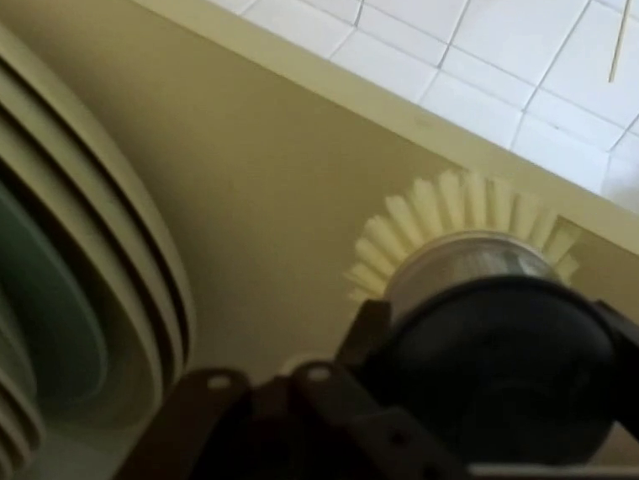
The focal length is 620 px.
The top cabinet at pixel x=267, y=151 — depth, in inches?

Around 9.0 inches

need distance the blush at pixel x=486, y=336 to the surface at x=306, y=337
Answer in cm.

Around 17.0 centimetres

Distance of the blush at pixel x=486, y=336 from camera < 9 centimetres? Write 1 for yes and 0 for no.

0

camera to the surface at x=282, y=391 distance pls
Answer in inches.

Around 4.8 inches

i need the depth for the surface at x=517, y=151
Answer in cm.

Around 66.7 centimetres

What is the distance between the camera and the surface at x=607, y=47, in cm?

Around 62.9 centimetres

